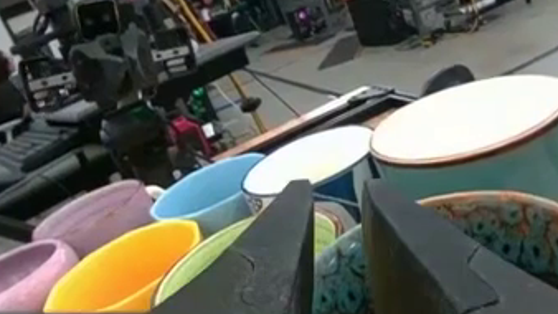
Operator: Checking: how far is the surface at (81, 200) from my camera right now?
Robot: 44.7 cm
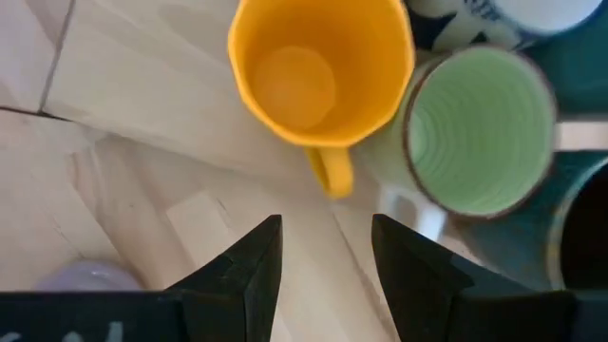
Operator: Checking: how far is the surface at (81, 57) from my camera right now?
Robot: 21.1 cm
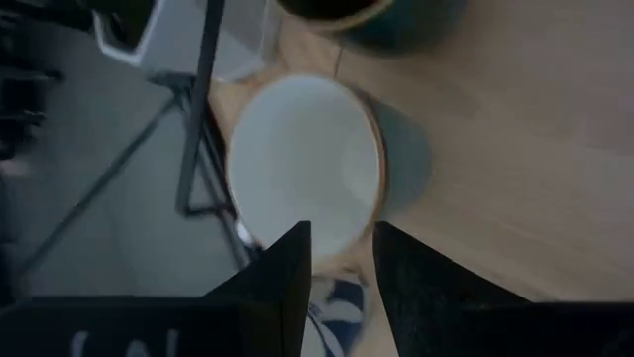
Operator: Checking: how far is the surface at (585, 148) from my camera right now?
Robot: 17.1 cm
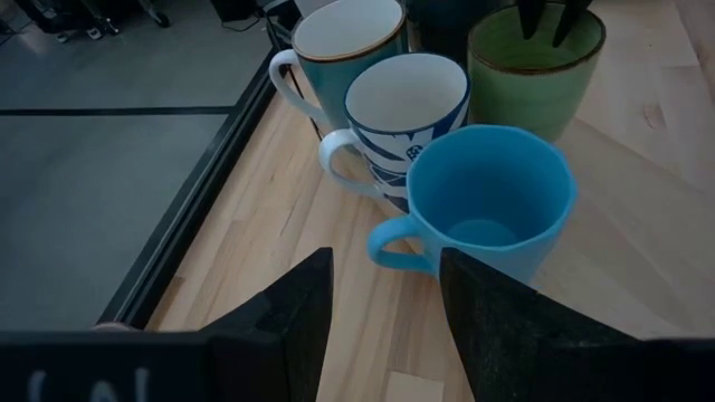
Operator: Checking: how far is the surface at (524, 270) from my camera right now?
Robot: 19.5 cm
